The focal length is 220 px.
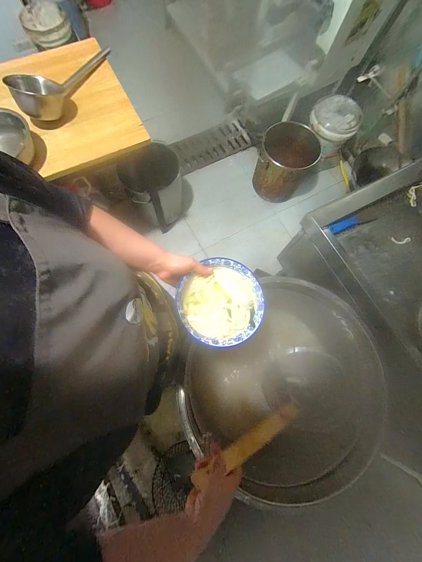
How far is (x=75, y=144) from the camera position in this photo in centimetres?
79.7

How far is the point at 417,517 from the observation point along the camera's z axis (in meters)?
0.60

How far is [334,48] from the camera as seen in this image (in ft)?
3.70

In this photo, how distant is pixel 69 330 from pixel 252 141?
193.1 cm

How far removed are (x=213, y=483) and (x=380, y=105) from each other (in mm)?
2111

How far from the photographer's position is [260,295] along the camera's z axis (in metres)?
0.54

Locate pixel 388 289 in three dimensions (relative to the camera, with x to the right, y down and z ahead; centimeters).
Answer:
(56.1, 2.7, 71.0)

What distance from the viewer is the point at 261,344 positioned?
0.83 m

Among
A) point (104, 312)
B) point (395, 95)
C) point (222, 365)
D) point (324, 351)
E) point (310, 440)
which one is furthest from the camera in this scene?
point (395, 95)

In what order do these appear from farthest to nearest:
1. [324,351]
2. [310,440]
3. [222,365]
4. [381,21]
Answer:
1. [381,21]
2. [222,365]
3. [324,351]
4. [310,440]

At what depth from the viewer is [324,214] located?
749 millimetres

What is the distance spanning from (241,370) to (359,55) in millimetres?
1780

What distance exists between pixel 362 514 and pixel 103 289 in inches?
38.64

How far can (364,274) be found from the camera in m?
0.72

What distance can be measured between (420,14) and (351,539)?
2.35 meters

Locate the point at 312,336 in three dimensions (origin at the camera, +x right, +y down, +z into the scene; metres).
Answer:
(0.348, 0.191, 0.769)

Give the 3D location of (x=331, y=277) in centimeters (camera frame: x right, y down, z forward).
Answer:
(40.7, -1.1, 75.4)

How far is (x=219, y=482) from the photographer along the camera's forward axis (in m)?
0.41

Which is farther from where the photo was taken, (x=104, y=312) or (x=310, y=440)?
(x=310, y=440)

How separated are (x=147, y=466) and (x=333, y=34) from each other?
199.9 centimetres

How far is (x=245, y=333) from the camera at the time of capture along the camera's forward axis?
0.51 meters

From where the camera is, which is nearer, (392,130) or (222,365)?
(222,365)
